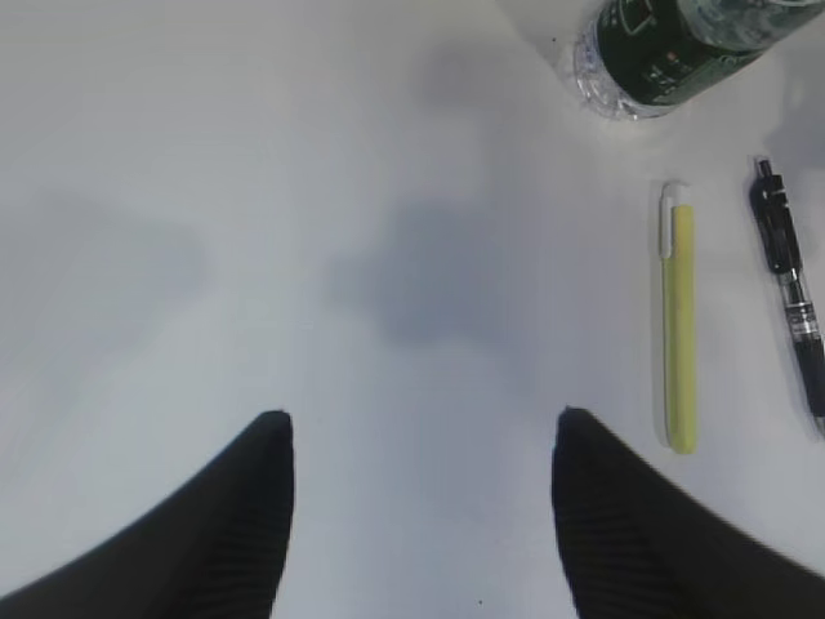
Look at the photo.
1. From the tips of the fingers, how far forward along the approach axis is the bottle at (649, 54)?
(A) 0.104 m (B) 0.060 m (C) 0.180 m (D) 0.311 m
(C)
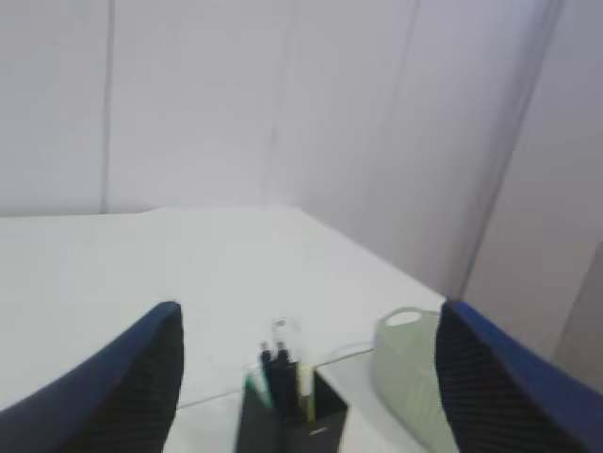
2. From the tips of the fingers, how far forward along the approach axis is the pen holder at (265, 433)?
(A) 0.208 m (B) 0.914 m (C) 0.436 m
(A)
